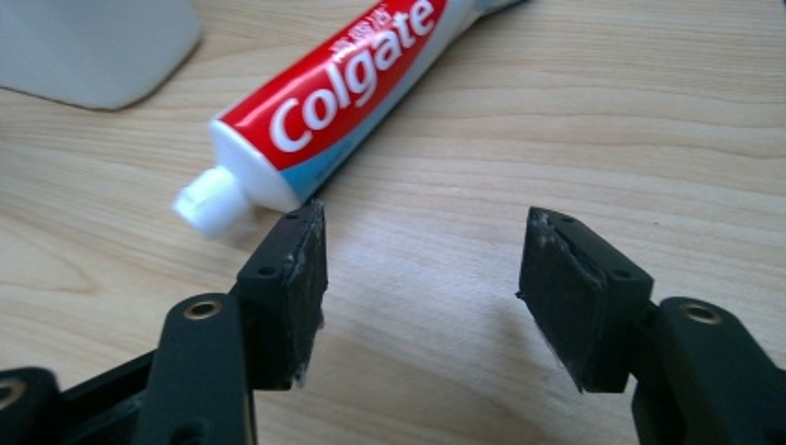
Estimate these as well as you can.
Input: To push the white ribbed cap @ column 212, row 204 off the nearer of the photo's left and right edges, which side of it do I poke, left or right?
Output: Right.
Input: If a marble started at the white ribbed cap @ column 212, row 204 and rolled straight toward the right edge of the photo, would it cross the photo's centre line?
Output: Yes.
